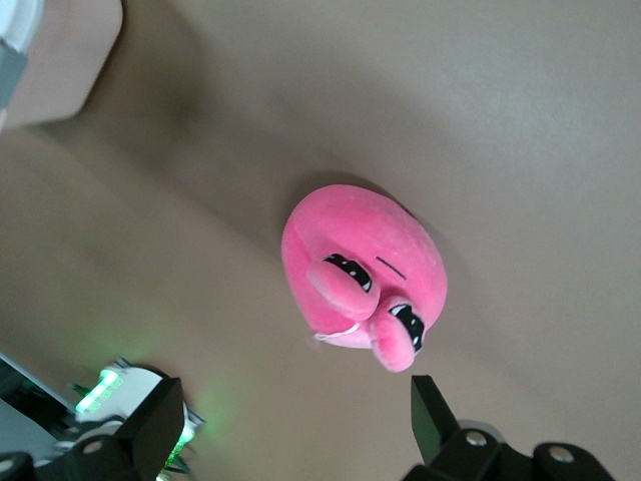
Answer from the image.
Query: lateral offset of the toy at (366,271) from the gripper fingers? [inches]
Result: Just about 1.9 in right.
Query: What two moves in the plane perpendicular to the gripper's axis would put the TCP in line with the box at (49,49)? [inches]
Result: Move the gripper 9.8 in left and 8.6 in up.
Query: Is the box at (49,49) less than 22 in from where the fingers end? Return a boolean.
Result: True
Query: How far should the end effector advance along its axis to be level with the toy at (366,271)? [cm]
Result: It's 16.5 cm.
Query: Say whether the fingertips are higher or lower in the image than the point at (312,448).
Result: In the image, the fingertips appear higher than the point at (312,448).
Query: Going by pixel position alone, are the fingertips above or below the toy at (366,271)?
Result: In the camera image, the fingertips are below the toy at (366,271).
